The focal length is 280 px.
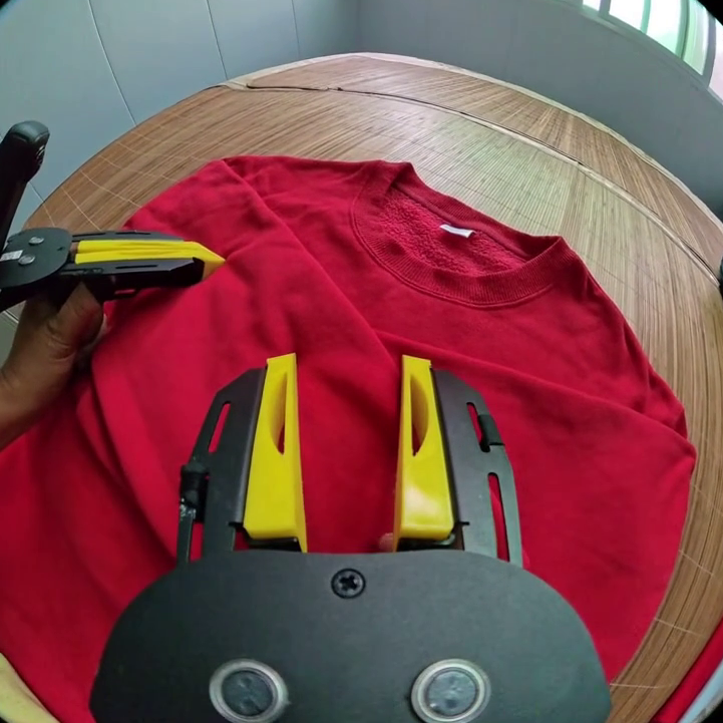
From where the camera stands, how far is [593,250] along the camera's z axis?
287 mm

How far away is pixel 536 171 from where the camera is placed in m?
0.369

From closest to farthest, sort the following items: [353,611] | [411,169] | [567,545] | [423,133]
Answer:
1. [353,611]
2. [567,545]
3. [411,169]
4. [423,133]

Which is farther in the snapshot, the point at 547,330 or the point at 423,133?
the point at 423,133

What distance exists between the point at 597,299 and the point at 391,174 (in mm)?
261

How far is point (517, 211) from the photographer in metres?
0.308

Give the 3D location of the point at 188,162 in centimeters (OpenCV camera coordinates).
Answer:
(-31.4, -36.6, 38.1)

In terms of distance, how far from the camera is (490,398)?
0.600 ft

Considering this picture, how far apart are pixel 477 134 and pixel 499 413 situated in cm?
55.6

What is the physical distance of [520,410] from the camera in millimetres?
180

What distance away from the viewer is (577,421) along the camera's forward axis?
17.3 centimetres

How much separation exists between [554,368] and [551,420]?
45 mm

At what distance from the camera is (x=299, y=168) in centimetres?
29.7

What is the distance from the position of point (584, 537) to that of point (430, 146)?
0.537 m

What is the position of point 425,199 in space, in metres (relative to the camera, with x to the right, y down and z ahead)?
(0.070, -0.176, 0.272)

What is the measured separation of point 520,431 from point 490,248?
173 mm

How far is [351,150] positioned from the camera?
1.196 ft

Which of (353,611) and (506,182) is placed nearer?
(353,611)

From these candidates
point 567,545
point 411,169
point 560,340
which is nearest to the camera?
point 567,545

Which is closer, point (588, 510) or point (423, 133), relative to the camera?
point (588, 510)

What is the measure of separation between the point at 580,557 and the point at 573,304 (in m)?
0.220

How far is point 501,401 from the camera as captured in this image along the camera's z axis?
0.599 feet

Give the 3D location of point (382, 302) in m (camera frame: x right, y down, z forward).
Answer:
(0.016, -0.046, 0.212)
